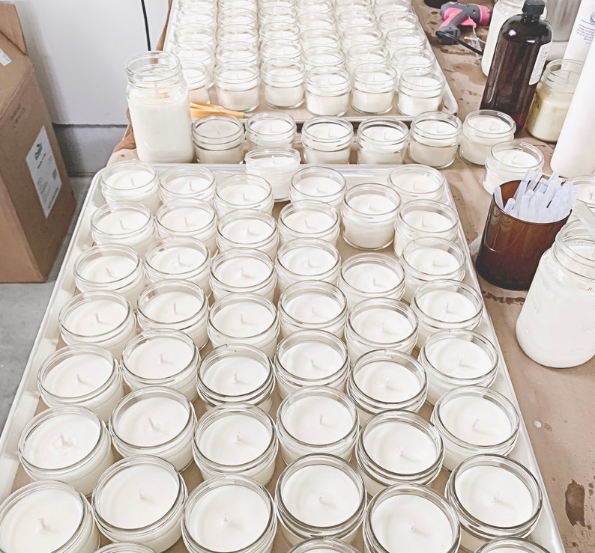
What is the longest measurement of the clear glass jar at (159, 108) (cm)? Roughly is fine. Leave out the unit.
12

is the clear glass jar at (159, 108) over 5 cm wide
Yes

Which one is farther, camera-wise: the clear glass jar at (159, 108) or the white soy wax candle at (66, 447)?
clear glass jar

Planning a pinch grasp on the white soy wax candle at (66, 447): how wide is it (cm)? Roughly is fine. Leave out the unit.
8

